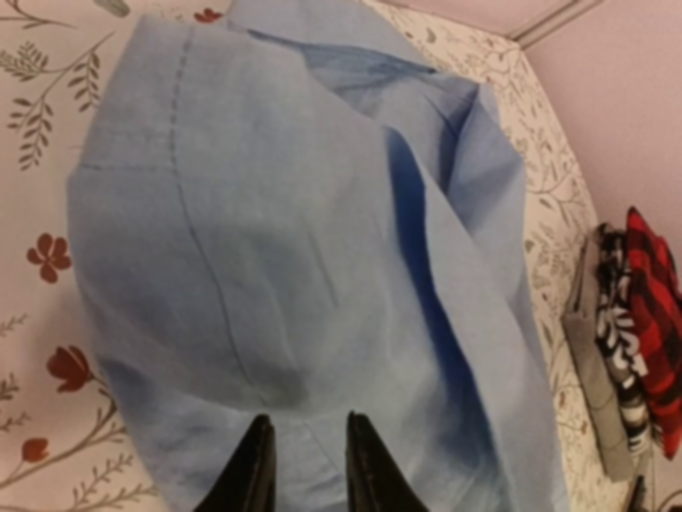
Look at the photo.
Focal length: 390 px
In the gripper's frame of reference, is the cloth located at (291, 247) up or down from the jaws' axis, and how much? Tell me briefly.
Around 2.0 inches up, I think.
